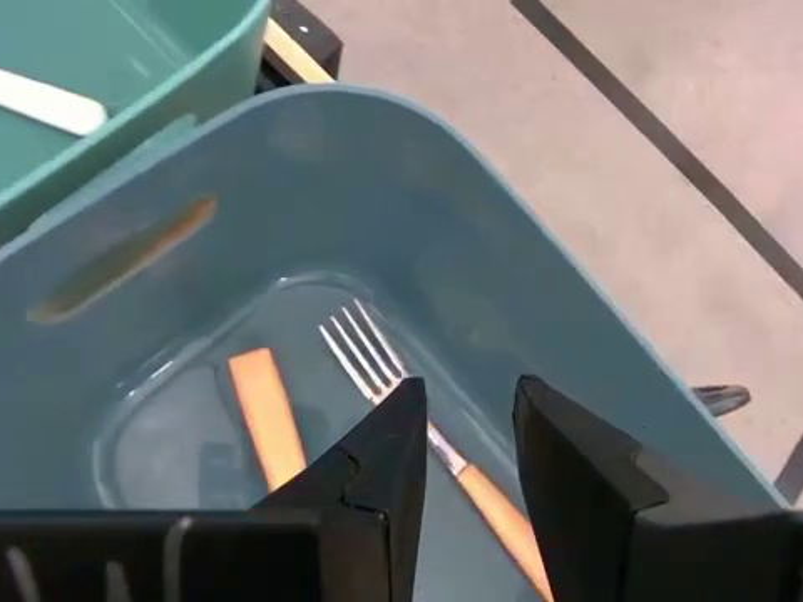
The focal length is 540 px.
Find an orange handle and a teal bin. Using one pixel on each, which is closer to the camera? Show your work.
Orange handle: pixel (255, 373), depth ≈ 23.3 cm
Teal bin: pixel (325, 203), depth ≈ 20.0 cm
Compare the depths: 20.0 < 23.3
Closer: teal bin
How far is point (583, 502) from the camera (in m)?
0.073
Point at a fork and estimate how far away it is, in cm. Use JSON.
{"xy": [512, 527], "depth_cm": 24.6}
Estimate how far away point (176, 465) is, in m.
0.227
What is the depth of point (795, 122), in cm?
156.1
